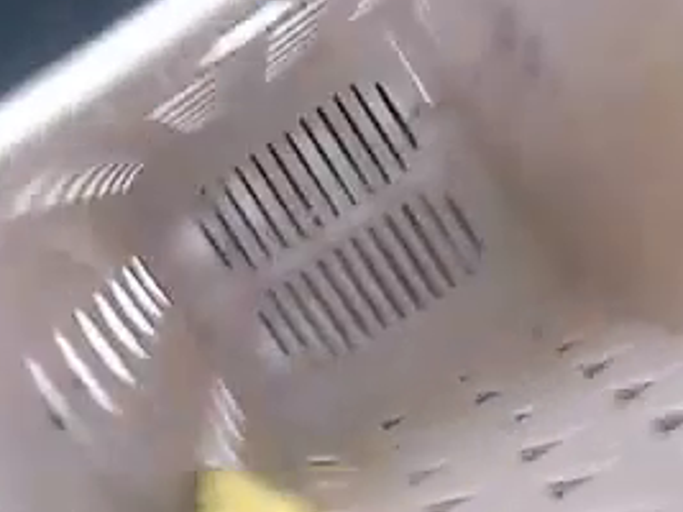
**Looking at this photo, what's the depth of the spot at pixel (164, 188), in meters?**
approx. 0.226 m

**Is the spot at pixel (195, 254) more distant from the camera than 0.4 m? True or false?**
false

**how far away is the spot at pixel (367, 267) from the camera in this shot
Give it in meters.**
approx. 0.234 m

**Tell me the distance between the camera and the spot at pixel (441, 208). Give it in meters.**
approx. 0.234 m

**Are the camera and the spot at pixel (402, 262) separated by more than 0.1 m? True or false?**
true

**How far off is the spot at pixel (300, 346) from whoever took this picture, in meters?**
approx. 0.233 m

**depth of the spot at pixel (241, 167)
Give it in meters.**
approx. 0.229 m

